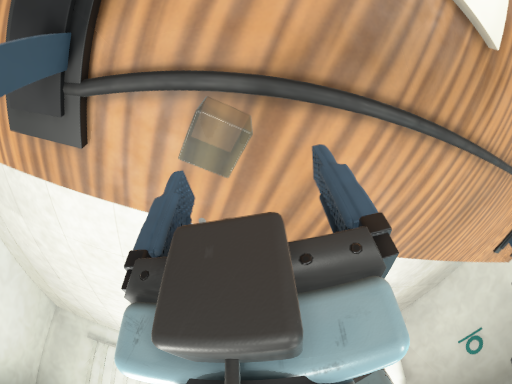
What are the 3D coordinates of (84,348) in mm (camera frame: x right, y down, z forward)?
(-4637, 4232, 3337)

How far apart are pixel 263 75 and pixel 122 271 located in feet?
8.911

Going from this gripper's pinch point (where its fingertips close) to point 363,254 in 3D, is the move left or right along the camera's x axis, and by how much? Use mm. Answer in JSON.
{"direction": "right", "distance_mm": 41}

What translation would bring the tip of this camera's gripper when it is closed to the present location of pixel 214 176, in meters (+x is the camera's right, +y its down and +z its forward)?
(-0.054, -0.008, 0.145)

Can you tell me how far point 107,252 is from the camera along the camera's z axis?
1876 millimetres

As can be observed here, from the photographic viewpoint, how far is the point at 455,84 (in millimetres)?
208

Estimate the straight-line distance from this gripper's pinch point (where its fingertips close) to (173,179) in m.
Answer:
0.055

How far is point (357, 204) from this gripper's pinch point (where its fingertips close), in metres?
0.086

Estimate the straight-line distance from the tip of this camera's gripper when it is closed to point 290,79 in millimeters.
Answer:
132

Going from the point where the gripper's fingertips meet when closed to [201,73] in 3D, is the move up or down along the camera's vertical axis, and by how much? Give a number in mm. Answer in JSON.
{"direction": "up", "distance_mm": 112}

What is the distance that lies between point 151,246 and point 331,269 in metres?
0.084

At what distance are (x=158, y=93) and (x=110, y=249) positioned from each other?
7.435ft

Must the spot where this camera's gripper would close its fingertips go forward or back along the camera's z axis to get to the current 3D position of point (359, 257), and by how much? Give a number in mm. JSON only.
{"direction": "back", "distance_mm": 95}

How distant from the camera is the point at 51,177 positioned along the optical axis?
0.276 metres

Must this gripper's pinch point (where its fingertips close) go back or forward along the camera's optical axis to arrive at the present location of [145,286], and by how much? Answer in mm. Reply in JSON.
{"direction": "back", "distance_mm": 90}

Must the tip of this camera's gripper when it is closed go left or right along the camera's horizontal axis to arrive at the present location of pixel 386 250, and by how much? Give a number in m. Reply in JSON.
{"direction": "right", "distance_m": 0.057}

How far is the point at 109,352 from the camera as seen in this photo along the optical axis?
3.645 m

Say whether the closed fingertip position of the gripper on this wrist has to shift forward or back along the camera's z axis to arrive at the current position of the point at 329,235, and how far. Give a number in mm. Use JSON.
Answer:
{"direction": "back", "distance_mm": 85}

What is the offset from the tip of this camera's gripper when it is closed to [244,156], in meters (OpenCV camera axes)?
(-0.011, -0.034, 0.128)

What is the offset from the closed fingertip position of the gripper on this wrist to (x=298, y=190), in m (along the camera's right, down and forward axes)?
(0.070, 0.012, 0.168)
